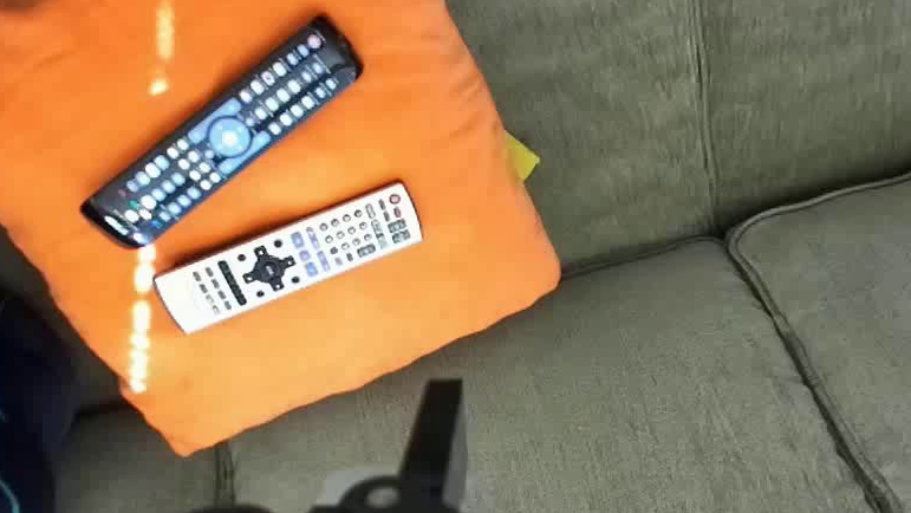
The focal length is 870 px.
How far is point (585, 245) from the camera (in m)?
0.955
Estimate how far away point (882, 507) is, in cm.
71.9
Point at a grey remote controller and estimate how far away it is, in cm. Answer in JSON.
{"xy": [287, 257], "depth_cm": 64.2}
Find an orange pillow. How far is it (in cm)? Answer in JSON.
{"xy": [441, 279], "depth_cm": 71.3}
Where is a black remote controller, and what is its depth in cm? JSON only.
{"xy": [220, 135], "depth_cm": 58.7}
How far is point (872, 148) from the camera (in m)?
1.003
